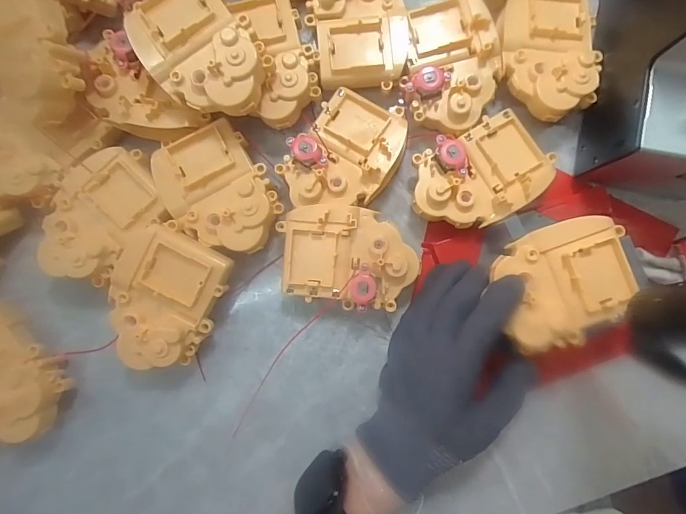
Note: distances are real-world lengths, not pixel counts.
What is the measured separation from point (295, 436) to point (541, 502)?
0.19 meters

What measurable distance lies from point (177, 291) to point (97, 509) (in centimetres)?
18.6

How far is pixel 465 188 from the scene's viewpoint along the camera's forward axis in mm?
294

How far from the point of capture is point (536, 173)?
0.29 m

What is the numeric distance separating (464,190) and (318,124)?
0.387 feet

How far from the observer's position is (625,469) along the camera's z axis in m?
0.30

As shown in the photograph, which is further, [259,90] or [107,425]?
[107,425]

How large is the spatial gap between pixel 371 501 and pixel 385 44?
0.32 m

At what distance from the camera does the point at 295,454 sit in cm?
31.6

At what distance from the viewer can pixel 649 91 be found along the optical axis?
236 mm

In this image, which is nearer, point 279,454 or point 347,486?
point 347,486

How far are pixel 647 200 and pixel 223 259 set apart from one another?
0.33m

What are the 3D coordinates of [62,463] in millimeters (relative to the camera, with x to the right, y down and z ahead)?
(-211, 155, 325)

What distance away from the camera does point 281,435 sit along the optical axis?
0.32 meters

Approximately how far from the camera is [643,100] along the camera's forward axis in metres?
0.24

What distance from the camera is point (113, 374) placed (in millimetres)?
331

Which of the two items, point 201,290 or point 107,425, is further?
point 107,425

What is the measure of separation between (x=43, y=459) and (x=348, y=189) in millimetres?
304

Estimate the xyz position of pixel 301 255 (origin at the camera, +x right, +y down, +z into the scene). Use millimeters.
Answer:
(-30, -2, 298)

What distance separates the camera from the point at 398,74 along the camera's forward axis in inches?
11.93

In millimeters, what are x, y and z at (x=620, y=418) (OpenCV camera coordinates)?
(208, 121, 301)
